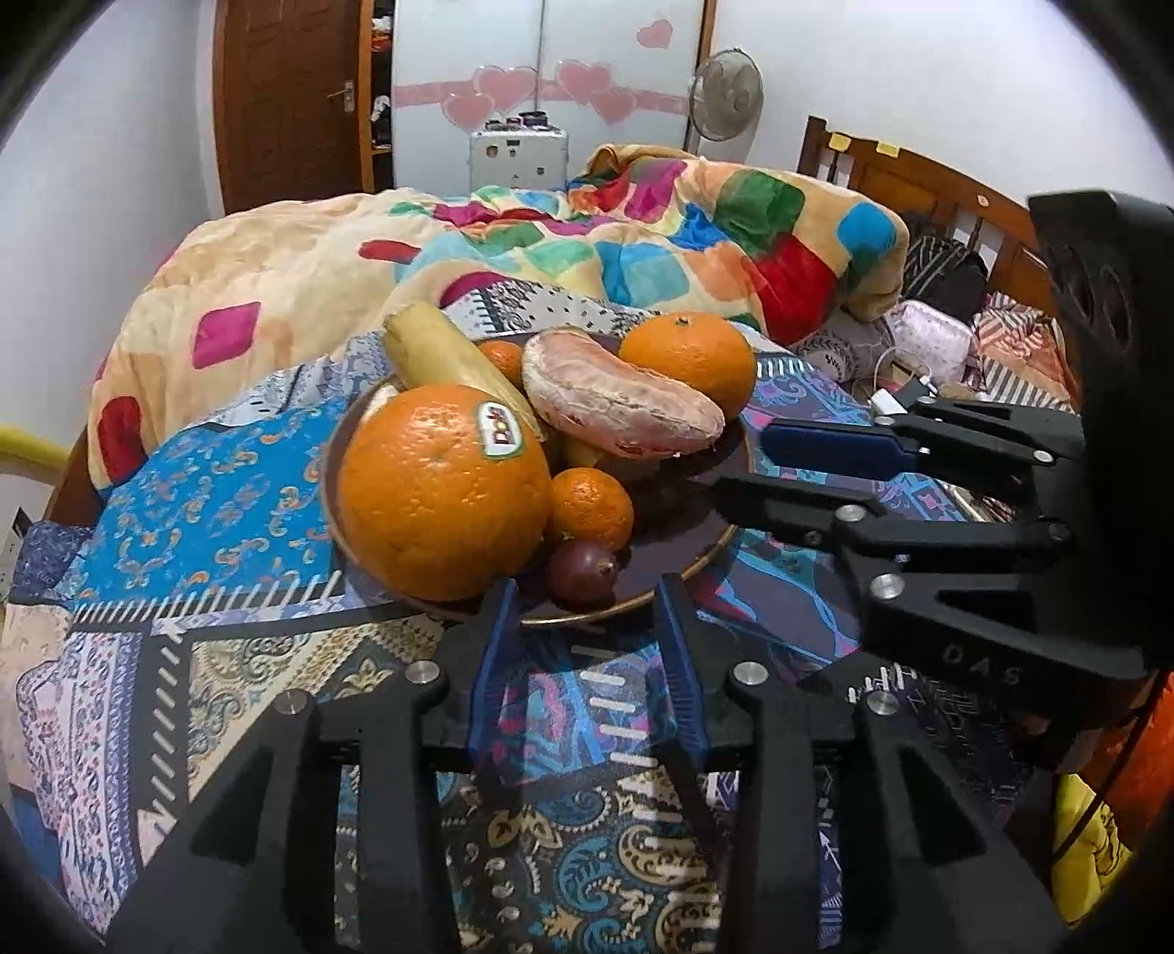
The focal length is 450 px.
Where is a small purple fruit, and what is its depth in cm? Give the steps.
Location: (580, 571)
Edge pixels: (544, 572), (616, 580)
Size in pixels = √((616 - 544)² + (580 - 572)²) = 72 px
True size ≈ 2.2 cm
Depth = focal length × true size / size in pixels = 450 × 2.2 / 72 = 13.8 cm
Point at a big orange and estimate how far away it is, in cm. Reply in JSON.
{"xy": [441, 492], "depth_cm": 11.1}
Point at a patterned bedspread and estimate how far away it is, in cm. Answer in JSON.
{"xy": [221, 514], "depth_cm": 17.4}
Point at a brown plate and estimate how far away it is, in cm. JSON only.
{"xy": [698, 560], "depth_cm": 15.0}
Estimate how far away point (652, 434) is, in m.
0.148
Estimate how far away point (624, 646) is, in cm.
14.8
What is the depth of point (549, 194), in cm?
91.8
